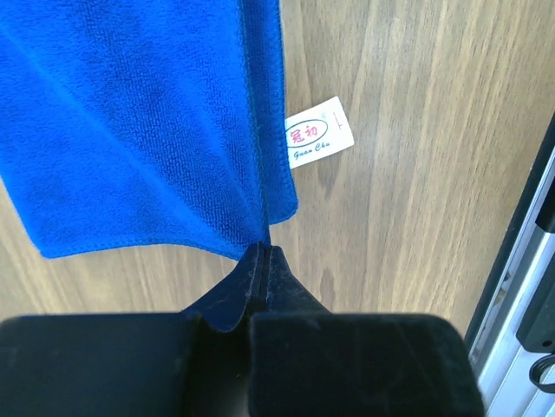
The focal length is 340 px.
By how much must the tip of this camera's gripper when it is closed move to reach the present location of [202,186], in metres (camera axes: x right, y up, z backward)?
(-0.032, 0.029, -0.016)

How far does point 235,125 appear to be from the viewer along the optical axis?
15.6 cm

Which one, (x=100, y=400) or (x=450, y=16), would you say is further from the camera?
(x=450, y=16)

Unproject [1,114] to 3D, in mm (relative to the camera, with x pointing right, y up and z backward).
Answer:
(-132, 47, -159)

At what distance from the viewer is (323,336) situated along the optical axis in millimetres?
32

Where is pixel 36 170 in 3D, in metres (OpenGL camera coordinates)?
(-0.126, 0.022, -0.174)

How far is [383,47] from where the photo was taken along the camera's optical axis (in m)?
0.149

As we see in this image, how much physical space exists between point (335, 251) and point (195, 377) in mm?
166

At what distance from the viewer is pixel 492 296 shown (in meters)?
0.226

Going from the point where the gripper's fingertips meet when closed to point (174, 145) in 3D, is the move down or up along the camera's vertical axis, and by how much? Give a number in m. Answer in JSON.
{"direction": "up", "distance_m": 0.049}

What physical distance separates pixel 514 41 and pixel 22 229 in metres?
0.274

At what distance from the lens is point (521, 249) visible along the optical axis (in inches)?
8.29

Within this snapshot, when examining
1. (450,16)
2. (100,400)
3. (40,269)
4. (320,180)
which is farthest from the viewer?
(40,269)

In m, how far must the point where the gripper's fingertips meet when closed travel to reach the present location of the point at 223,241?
0.031

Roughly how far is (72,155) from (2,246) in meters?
0.089

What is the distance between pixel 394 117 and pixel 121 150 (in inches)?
5.27

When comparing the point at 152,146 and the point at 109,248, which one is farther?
the point at 109,248

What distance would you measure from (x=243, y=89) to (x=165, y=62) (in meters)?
0.036

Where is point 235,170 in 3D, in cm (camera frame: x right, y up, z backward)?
(-2.1, 2.0, -16.1)

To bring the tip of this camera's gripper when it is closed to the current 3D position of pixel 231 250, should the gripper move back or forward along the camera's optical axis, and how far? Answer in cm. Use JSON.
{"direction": "forward", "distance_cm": 2.3}

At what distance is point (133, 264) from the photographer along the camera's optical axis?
0.688 ft

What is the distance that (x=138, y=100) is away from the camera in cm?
15.5

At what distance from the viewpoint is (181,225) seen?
180 millimetres

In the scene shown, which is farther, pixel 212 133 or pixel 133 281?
pixel 133 281

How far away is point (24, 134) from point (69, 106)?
2.9 cm

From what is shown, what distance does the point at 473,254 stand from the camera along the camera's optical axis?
0.661ft

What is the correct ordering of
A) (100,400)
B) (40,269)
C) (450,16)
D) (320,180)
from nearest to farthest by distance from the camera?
(100,400) < (450,16) < (320,180) < (40,269)
